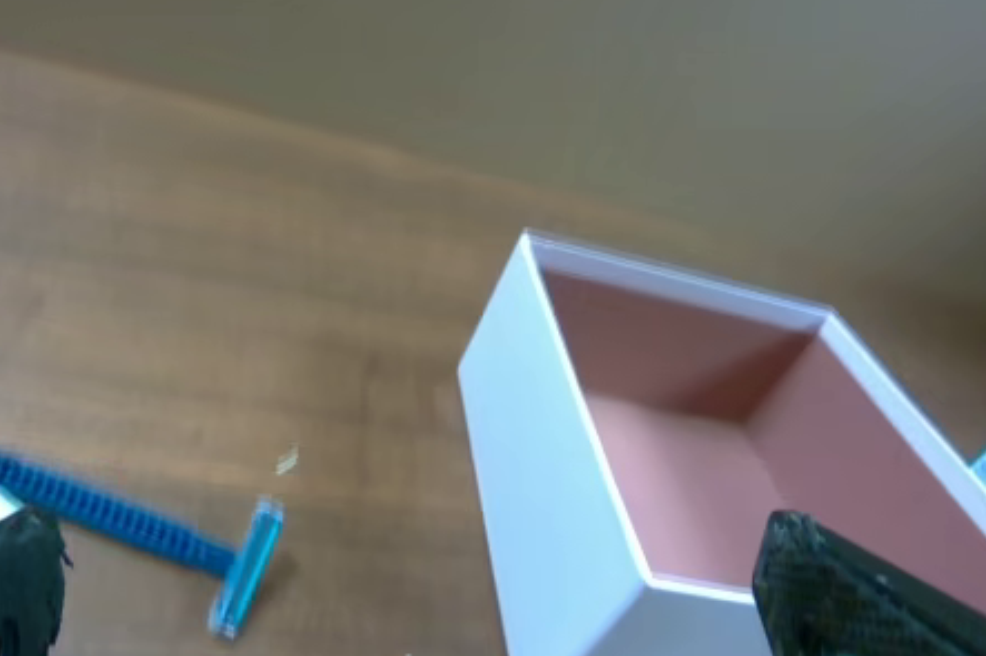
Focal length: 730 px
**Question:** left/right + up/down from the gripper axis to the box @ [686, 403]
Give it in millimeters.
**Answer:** Right by 163 mm, then down by 176 mm.

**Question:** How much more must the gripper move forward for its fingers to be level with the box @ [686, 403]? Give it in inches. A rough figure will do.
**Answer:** 11 in.

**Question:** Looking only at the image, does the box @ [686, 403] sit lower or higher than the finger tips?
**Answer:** Higher.

